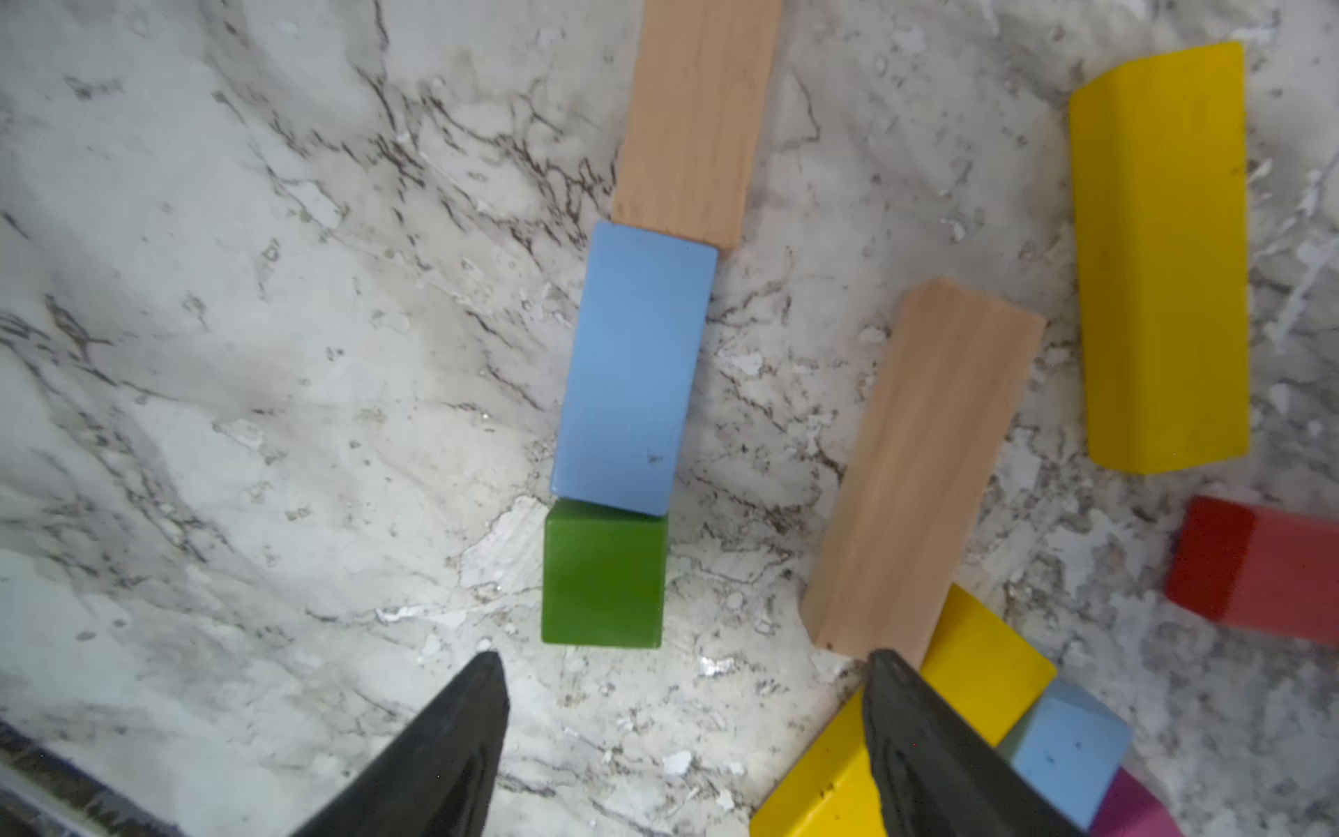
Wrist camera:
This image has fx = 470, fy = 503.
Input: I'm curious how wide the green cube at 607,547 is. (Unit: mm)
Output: 29
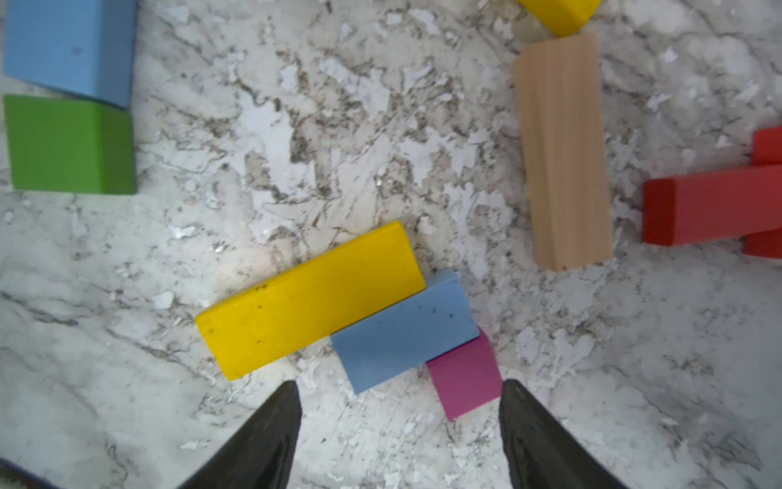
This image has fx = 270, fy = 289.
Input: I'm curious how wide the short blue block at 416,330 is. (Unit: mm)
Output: 28
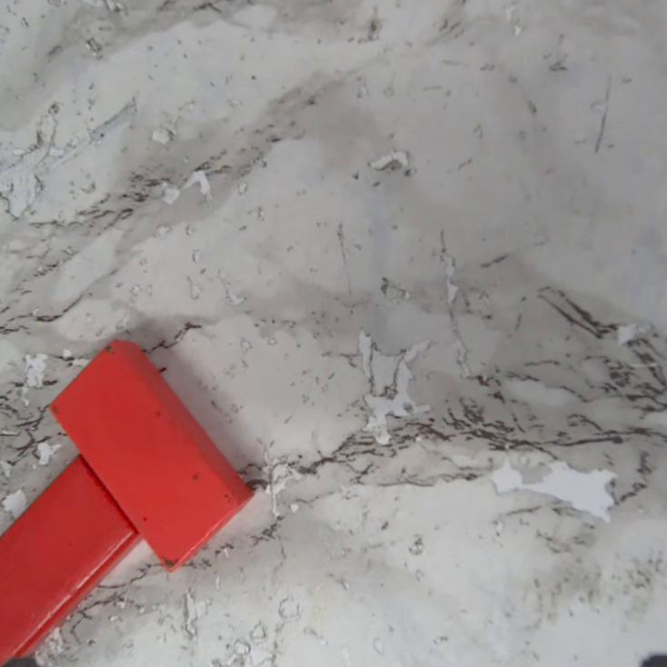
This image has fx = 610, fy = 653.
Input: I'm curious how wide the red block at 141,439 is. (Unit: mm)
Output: 33
